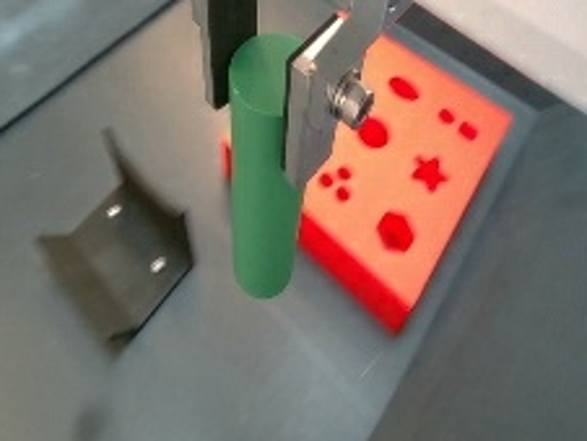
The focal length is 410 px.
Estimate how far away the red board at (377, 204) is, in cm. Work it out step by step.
Real size ≈ 23.6 cm
Edges: (339, 278), (447, 74)
Size in pixels = √((447 − 339)² + (278 − 74)²) = 231 px
Distance from the camera = focal length × real size / size in pixels = 410 × 23.6 / 231 = 41.9 cm
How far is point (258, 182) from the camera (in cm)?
15.8
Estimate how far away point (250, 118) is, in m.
0.14
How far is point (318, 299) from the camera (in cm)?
41.1
